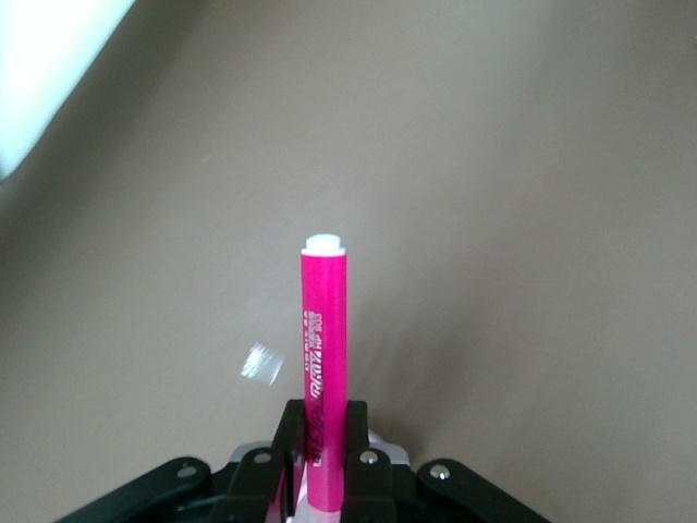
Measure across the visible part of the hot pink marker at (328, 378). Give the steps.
Real size: about 1.5 cm
Edge pixels: (304, 378), (346, 378)
Size in pixels = 346 - 304 = 42 px
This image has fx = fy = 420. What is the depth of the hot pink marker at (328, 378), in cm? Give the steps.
Depth = focal length * real size / size in pixels = 420 * 1.5 / 42 = 15.0 cm
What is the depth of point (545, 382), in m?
0.381
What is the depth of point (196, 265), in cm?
37.6
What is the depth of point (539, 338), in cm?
38.4
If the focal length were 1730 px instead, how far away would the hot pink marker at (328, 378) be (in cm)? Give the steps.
Depth = focal length * real size / size in pixels = 1730 * 1.5 / 42 = 61.8 cm
